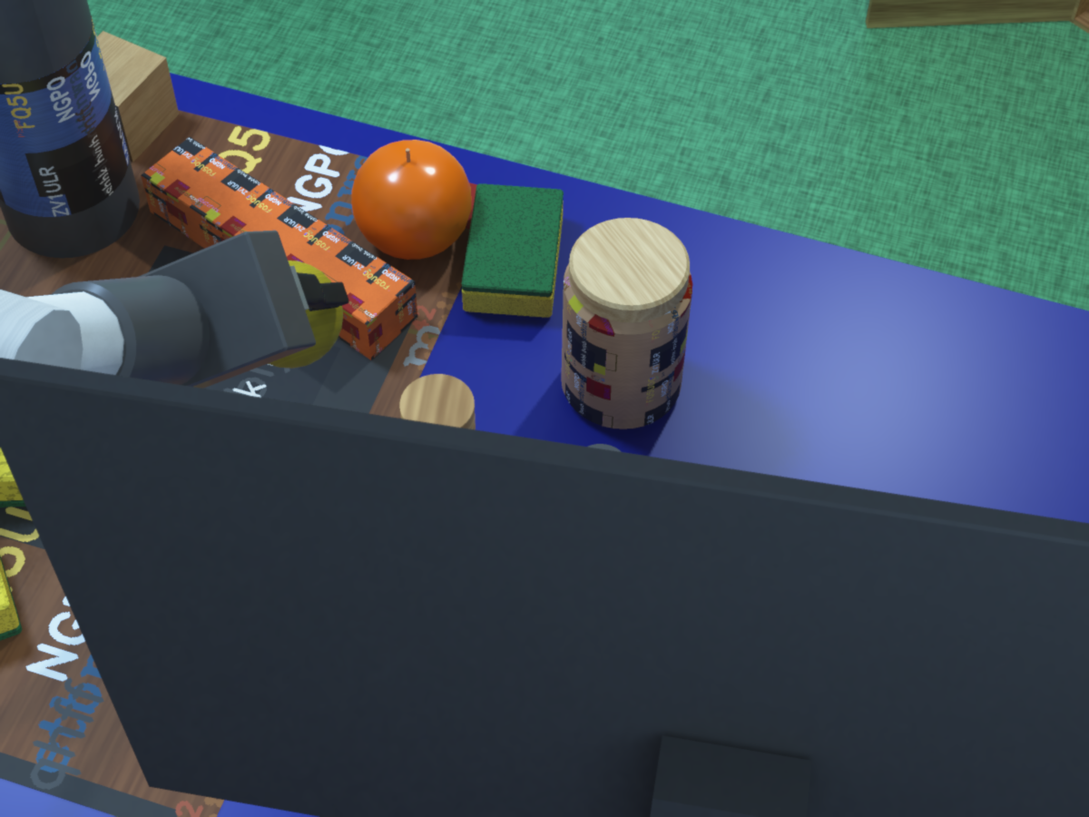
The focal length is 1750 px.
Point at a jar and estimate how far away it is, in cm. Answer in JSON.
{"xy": [625, 322], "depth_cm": 98.1}
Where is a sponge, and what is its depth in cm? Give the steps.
Pixel: (513, 251)
Edges: (467, 245), (558, 255)
Size in the image = sqrt((558 - 467)**2 + (255 - 245)**2) = 92 px
Actual size ~ 5.8 cm
Distance from the camera = focal length * actual size / size in the image = 1750 * 5.8 / 92 = 110.3 cm
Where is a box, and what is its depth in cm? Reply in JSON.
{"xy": [246, 203], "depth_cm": 111.9}
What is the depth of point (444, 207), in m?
1.094
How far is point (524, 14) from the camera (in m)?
2.544
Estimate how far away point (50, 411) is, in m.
0.540
